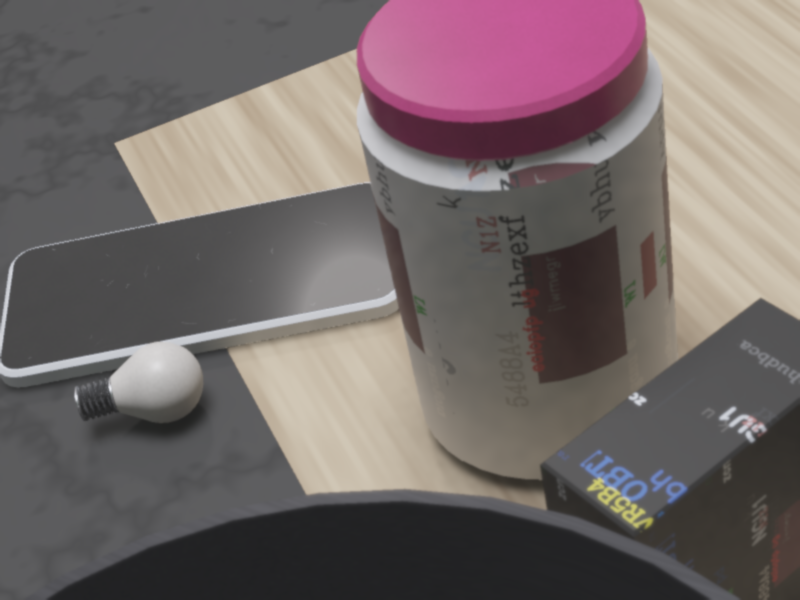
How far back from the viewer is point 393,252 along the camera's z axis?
39.8 centimetres

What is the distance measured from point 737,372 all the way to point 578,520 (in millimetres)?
74

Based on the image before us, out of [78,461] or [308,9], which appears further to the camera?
[308,9]

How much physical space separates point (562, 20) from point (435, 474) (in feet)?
0.478

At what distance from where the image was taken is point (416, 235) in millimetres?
379

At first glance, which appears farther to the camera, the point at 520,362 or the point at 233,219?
the point at 233,219

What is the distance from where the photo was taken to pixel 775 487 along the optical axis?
13.18 inches

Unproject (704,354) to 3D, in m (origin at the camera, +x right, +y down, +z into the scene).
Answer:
(0.069, 0.012, 0.338)

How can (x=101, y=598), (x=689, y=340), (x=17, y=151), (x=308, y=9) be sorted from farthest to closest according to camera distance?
(x=308, y=9)
(x=17, y=151)
(x=689, y=340)
(x=101, y=598)

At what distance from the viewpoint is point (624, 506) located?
31.0cm

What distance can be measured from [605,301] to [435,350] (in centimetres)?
5.1

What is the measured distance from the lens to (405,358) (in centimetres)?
48.2

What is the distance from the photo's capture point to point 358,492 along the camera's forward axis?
11.46 inches

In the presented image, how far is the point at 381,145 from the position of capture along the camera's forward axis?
1.225 ft

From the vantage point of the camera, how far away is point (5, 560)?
0.447 metres

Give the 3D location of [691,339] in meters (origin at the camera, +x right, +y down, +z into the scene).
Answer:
(0.092, 0.012, 0.467)

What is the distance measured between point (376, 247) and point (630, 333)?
13.6 cm
